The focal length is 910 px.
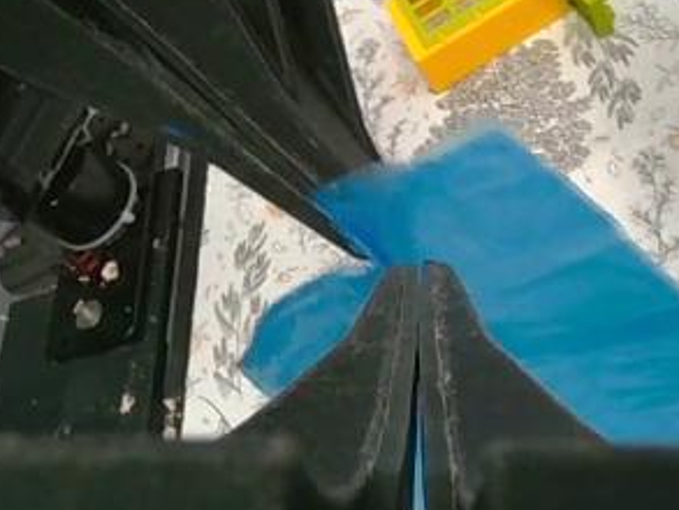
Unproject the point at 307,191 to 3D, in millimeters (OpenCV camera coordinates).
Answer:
(-6, -12, 176)

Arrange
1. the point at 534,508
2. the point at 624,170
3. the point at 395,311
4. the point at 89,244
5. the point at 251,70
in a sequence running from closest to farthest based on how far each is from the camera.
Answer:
the point at 534,508 → the point at 395,311 → the point at 251,70 → the point at 624,170 → the point at 89,244

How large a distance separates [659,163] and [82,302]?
367 millimetres

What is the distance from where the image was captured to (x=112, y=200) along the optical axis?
599mm

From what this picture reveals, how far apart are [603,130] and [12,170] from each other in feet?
1.07

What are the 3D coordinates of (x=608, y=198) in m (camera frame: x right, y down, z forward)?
(0.139, -0.029, 0.460)

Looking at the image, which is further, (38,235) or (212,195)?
(38,235)

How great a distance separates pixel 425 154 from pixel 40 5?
389 millimetres

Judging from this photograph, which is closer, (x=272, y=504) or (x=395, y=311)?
(x=272, y=504)

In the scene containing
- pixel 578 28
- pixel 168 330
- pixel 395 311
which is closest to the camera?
pixel 395 311

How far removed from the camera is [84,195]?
0.58 metres

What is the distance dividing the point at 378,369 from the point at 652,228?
37.5 centimetres

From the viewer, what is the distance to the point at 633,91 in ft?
1.58

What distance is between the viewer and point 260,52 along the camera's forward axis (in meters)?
0.17

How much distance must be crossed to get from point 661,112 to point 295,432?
0.43 meters

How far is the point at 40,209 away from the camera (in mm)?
571

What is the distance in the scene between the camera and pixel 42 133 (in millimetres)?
532

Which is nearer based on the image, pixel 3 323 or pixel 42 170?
pixel 42 170

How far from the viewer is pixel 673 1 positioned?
49.6 centimetres

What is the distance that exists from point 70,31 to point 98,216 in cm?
45.0

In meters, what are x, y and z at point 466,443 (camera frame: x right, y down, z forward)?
(0.011, 0.016, 0.078)

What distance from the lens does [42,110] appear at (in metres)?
0.53

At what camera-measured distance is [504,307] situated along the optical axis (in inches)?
6.22
